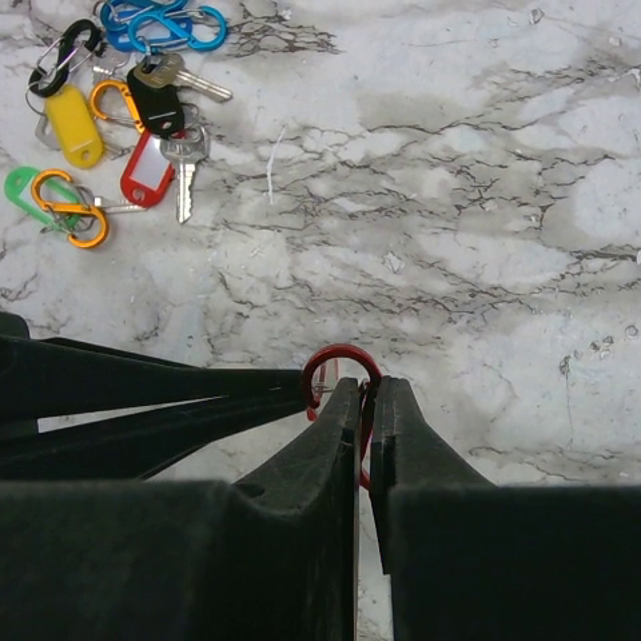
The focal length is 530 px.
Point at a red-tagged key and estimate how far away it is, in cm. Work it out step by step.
Position in the image: (147, 176)
Endpoints: (134, 203), (160, 150)
Apparent size = √((160 − 134)² + (203 − 150)²) = 59 px
Physical size ≈ 3.1 cm
Depth = focal length × physical size / apparent size = 530 × 3.1 / 59 = 27.8 cm
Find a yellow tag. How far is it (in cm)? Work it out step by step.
Position in the image: (67, 110)
Endpoints: (59, 91), (90, 166)
Apparent size = √((90 − 59)² + (166 − 91)²) = 81 px
Physical size ≈ 4.5 cm
Depth = focal length × physical size / apparent size = 530 × 4.5 / 81 = 29.4 cm
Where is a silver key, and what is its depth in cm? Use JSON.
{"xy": [183, 152], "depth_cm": 27.9}
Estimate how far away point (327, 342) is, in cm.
26.9
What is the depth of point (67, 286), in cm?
28.6
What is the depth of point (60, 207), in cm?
27.9
